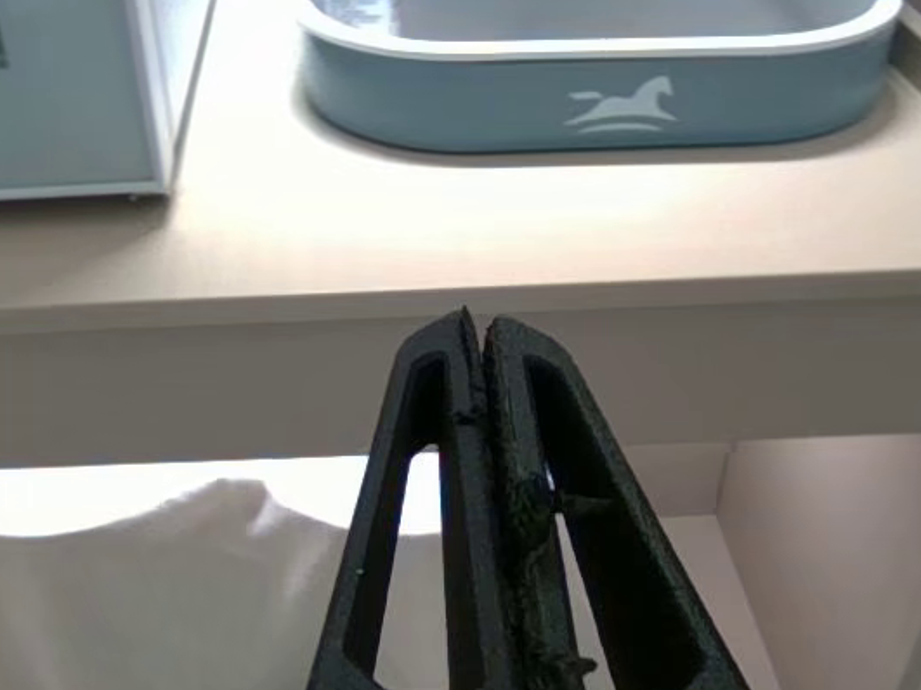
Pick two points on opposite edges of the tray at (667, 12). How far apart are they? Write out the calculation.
Real size: about 32.1 cm
Edges: (301, 22), (901, 6)
Apparent size = sqrt((901 - 301)^2 + (22 - 6)^2) = 600 px
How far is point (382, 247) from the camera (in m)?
0.53
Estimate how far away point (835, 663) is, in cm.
80.8
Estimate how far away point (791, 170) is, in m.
0.57
